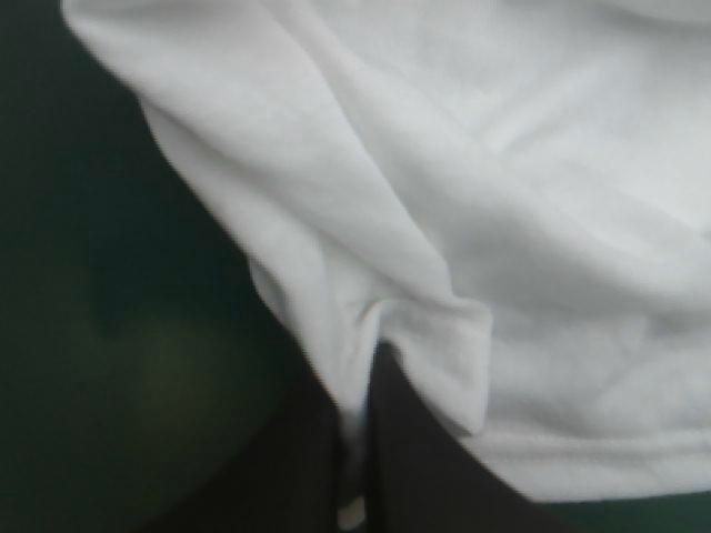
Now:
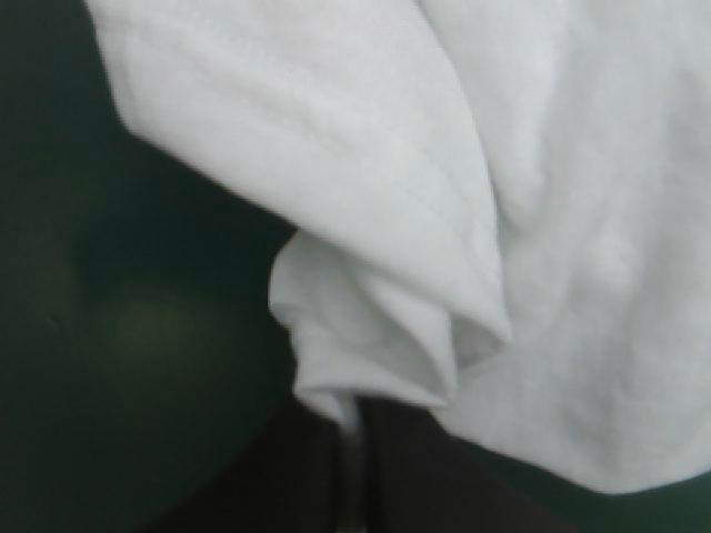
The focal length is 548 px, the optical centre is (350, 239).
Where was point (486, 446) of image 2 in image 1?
out of view
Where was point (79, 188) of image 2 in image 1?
out of view
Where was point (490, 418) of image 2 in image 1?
out of view
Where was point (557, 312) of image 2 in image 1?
out of view
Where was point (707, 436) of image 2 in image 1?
out of view
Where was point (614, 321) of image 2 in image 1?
out of view
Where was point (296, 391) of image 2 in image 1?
on the gripper
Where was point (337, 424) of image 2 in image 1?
on the gripper
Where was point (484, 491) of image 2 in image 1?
on the gripper
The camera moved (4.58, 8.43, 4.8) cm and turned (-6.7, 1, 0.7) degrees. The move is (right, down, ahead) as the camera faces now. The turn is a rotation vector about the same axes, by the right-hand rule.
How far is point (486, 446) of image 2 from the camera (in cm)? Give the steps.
Match in image 1: out of view, so can't triangulate
Depth ≈ 12.1 cm
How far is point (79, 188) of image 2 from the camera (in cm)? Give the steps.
Match in image 1: out of view, so can't triangulate
Depth ≈ 9.9 cm
